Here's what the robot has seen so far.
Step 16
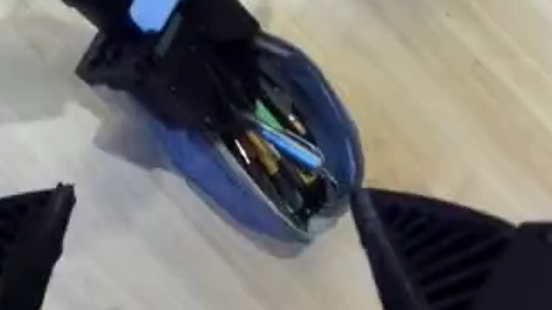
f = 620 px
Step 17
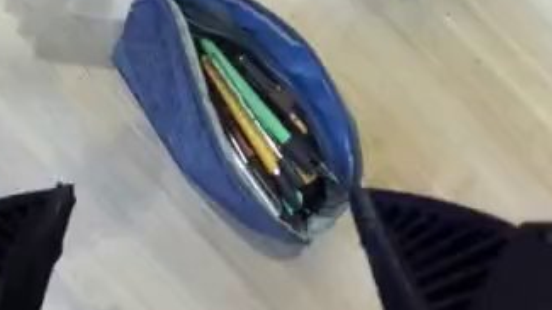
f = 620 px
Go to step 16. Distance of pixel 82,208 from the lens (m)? roughly 0.474 m
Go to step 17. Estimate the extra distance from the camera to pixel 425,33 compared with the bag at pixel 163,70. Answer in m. roughly 0.150 m
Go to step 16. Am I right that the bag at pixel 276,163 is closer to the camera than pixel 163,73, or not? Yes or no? no
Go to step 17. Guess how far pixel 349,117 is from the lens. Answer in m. roughly 0.453 m
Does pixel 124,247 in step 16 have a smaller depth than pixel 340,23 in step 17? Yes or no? yes
